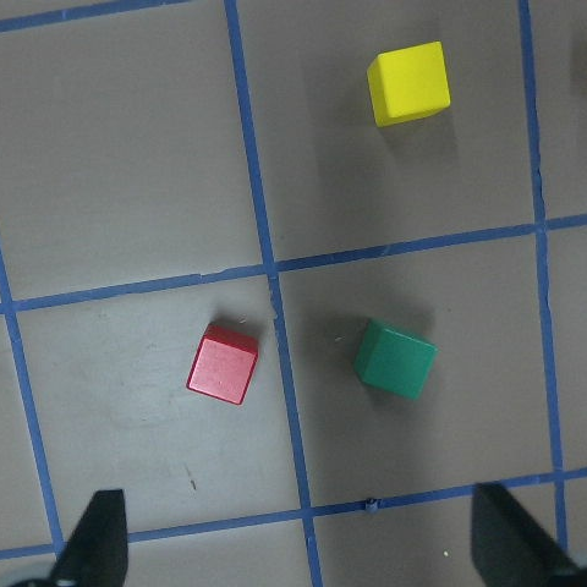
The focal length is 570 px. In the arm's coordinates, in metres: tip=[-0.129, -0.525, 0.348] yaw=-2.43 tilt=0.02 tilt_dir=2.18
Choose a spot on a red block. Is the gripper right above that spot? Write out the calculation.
Red block: at (226, 357)
Spot straight below the gripper: (267, 307)
Offset right in the picture ≈ -0.036 m
Offset up in the picture ≈ -0.034 m
Picture right, in the arm's axes = (cos(yaw), sin(yaw)) = (cos(-2.43), sin(-2.43)) = (-0.757, -0.653)
Picture up, in the arm's axes = (-sin(yaw), cos(yaw)) = (0.653, -0.757)
Move = offset right * picture right + offset up * picture up = -0.036 * (-0.757, -0.653) + (-0.034) * (0.653, -0.757) = (0.005, 0.049) m
Goal = tip + move = (-0.129, -0.525) + (0.005, 0.049) = (-0.124, -0.476) m
Length of the move = sqrt(0.005^2 + 0.049^2) = 0.049 m
Lined up (within 0.02 m)? 0.049 >= 0.02, so no
